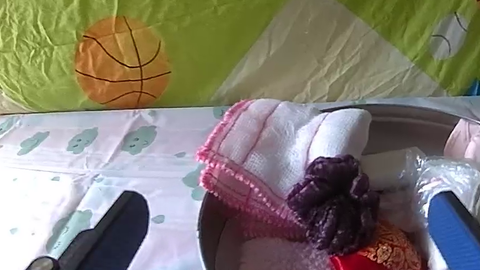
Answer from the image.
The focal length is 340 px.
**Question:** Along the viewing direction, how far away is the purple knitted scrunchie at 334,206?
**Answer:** 19.2 centimeters.

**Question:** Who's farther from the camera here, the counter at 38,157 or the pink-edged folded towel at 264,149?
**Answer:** The counter.

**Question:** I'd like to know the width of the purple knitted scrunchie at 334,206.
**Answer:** 4.8 centimeters.

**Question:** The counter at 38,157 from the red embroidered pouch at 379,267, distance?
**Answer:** 43.5 centimeters.

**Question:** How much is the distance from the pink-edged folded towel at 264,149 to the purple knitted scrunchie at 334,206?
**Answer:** 7.0 centimeters.

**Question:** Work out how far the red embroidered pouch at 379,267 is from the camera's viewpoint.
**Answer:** 17.4 centimeters.

